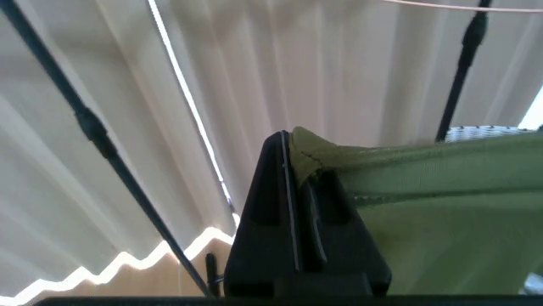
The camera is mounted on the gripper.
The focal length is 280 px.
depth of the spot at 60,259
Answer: approx. 1002 millimeters
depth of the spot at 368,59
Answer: approx. 794 millimeters
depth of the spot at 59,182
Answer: approx. 808 millimeters
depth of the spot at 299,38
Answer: approx. 709 millimeters
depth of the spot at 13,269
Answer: approx. 974 millimeters
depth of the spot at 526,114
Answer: approx. 1056 millimeters
